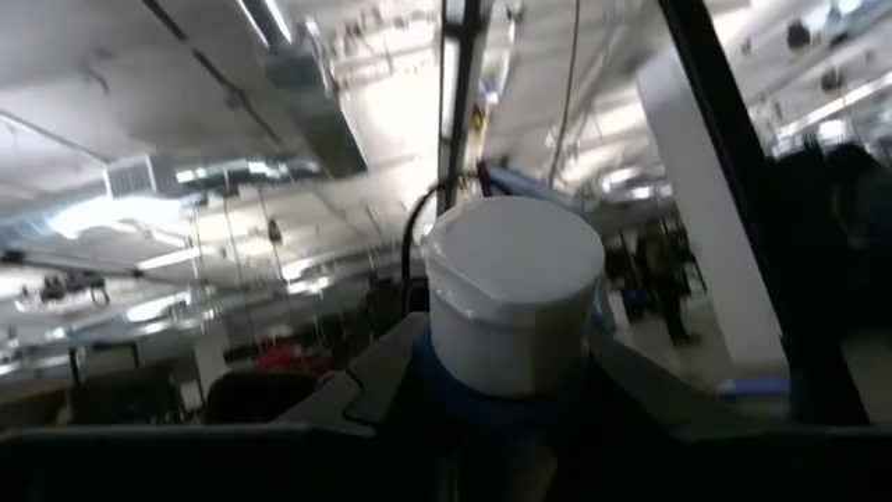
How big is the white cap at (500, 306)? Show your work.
Actual span ≈ 3.2 cm
Endpoints: (480, 390), (527, 198)
Apparent span = √((527 − 480)² + (390 − 198)²) = 198 px
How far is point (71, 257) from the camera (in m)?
3.709
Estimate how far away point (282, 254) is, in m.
4.949
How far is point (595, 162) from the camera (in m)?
4.991
